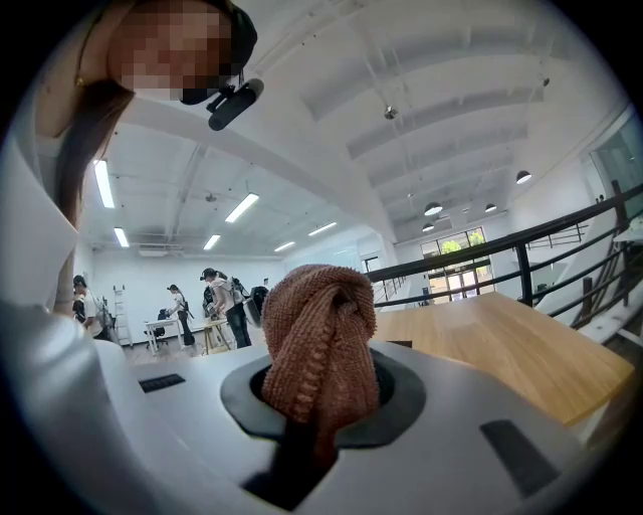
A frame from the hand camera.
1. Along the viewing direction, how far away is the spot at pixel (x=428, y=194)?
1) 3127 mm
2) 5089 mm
2) 5089 mm
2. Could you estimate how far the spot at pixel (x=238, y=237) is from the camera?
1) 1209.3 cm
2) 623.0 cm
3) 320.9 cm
2) 623.0 cm
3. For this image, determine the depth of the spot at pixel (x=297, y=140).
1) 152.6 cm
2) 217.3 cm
1) 152.6 cm
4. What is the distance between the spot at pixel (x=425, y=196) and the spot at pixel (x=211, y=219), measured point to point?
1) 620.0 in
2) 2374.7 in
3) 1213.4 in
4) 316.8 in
4) 316.8 in
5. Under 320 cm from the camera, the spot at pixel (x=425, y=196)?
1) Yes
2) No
2) No
